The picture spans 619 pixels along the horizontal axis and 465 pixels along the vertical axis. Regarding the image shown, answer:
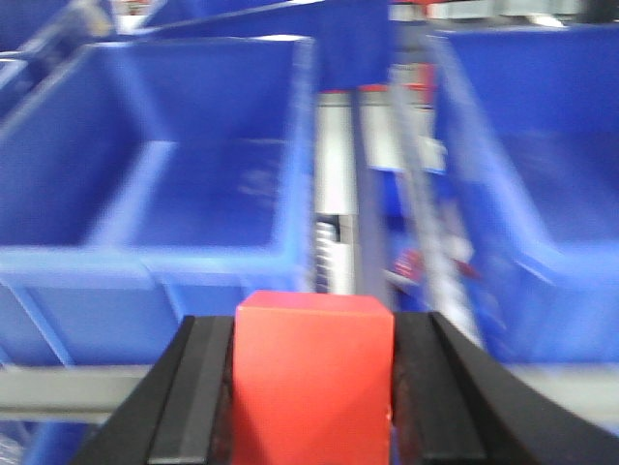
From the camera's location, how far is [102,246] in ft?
2.074

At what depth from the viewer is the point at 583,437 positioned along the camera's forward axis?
6.5 cm

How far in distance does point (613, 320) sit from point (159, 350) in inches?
15.39

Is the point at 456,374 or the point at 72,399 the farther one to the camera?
the point at 72,399

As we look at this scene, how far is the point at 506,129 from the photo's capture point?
30.32 inches

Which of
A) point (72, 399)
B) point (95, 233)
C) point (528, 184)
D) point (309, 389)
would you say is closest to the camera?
point (309, 389)

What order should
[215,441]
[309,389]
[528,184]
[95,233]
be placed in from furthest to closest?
[528,184], [95,233], [309,389], [215,441]

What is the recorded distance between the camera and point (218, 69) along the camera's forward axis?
750 millimetres

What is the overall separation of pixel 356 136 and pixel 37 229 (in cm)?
51.2

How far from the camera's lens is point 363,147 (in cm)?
81.7

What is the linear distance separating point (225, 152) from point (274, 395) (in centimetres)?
69.6

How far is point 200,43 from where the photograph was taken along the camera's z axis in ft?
2.481

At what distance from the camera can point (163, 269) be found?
14.93 inches

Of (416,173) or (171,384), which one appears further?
(416,173)

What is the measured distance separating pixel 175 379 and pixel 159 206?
636mm

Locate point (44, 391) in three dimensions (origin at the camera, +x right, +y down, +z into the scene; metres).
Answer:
(-0.272, 0.180, 0.498)

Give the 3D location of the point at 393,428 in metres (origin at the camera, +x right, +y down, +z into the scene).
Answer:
(0.018, 0.047, 0.106)

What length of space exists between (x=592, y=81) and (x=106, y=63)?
2.445ft

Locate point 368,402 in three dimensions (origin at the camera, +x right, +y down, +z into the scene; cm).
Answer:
(1.3, 4.0, 10.3)

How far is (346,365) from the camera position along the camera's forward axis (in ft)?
0.331

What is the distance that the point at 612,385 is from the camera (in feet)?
1.353

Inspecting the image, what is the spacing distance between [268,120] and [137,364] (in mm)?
395
